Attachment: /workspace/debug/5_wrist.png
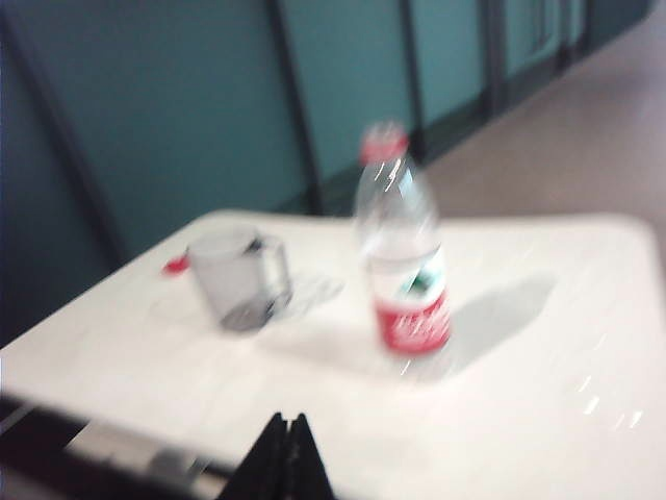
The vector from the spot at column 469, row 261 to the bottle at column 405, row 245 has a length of 0.256 m.
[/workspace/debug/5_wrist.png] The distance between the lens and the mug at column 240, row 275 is 0.493 m.
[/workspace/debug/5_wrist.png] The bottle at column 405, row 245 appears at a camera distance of 0.353 m.
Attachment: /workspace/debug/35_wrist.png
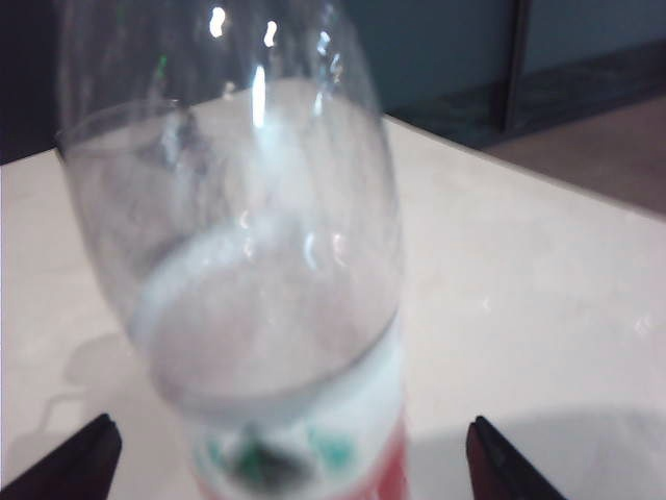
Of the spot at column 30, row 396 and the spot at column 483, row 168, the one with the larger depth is the spot at column 483, row 168.
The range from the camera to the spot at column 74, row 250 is 0.373 m.
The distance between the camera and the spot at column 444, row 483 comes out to 0.203 m.
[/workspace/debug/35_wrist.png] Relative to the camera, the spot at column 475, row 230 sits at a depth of 0.342 m.
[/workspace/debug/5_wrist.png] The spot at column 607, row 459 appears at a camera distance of 0.323 m.
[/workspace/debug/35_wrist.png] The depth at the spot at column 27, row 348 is 0.292 m.
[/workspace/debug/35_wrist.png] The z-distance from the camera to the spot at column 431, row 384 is 0.243 m.
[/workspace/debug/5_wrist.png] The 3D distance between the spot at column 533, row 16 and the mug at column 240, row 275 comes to 3.881 m.
